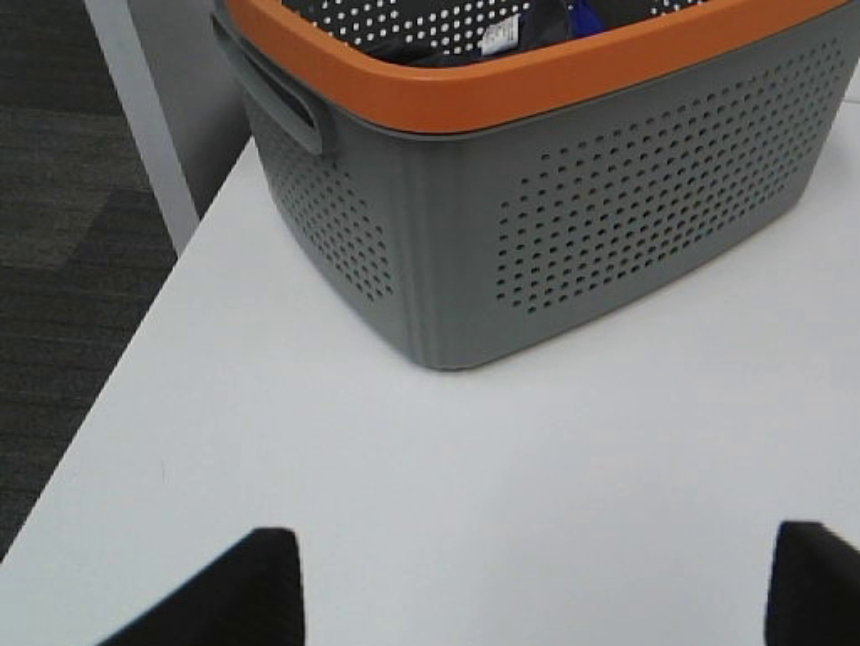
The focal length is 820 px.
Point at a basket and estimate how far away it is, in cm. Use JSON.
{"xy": [486, 205], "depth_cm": 38.4}
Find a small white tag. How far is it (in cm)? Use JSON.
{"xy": [500, 37], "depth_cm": 57.8}
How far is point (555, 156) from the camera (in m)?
0.385
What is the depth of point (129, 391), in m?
0.463
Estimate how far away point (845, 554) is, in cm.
10.5
